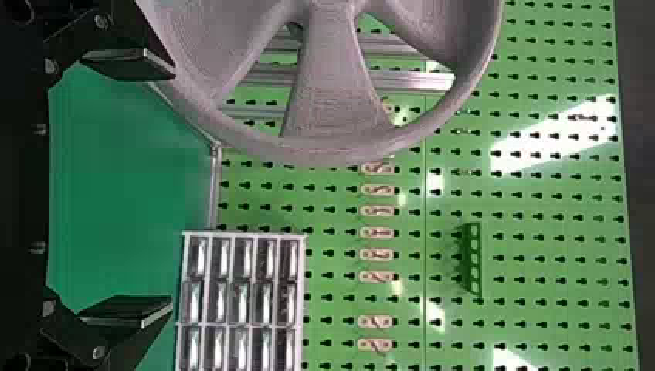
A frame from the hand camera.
Operator: How far is the wheel at pixel (332, 93) from me, looking through this camera?
Robot: 24.7 cm from the camera.
Operator: Give the depth of pixel (584, 334) relative to the camera.
Robot: Estimated at 76.2 cm.
Operator: Can you measure pixel (56, 181) to the wheel at pixel (332, 93)?
Robot: Roughly 28.0 cm.
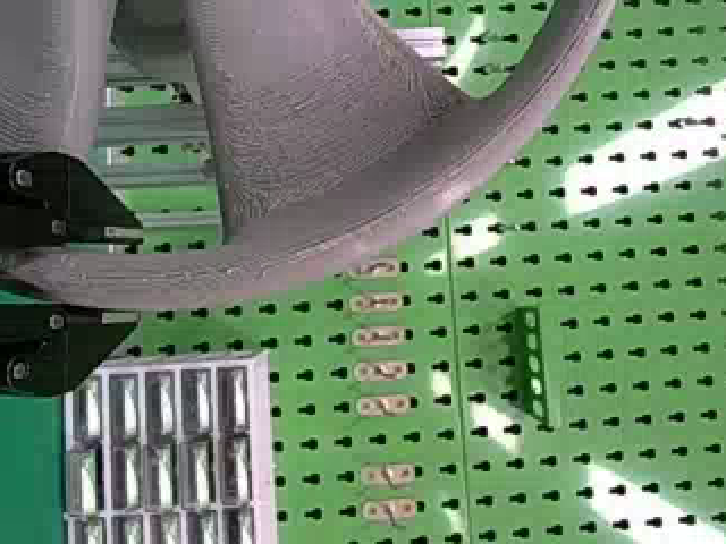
Operator: How far is pixel (51, 452) from me, looking through this camera?
Robot: 51.7 cm from the camera.
Operator: Give the depth of pixel (162, 391) relative to the camera.
Robot: Estimated at 54.4 cm.
Operator: Can you measure pixel (51, 452) to pixel (665, 350)?
Robot: Roughly 84.2 cm.
